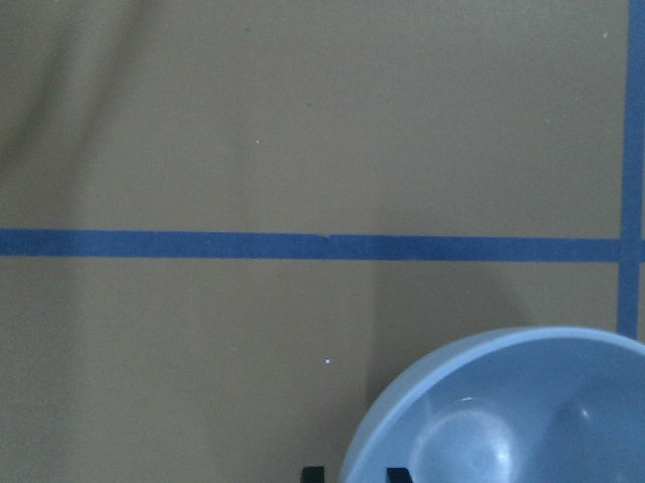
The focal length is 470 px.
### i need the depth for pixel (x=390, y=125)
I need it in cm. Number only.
18.6

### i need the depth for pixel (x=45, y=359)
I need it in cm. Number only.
17.2

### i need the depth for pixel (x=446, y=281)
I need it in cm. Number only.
19.2

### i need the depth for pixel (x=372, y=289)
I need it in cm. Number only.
18.8

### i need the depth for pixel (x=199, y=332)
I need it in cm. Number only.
17.9

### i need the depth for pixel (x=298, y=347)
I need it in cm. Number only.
18.6

